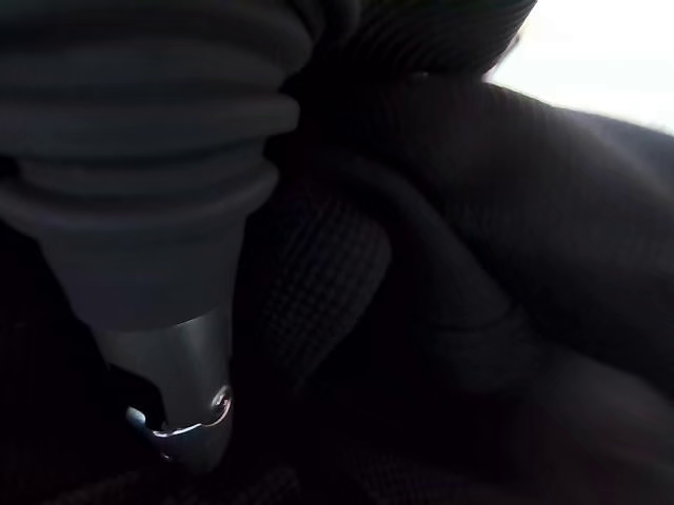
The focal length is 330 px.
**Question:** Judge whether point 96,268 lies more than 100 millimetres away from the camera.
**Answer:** nope

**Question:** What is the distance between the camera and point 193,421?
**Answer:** Somewhere near 69 millimetres.

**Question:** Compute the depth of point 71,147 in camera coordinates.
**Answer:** It's roughly 53 millimetres from the lens.

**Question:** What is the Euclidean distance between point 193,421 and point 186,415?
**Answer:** About 2 millimetres.

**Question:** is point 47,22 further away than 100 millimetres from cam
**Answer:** nope

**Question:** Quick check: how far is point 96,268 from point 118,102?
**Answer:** Around 31 millimetres.

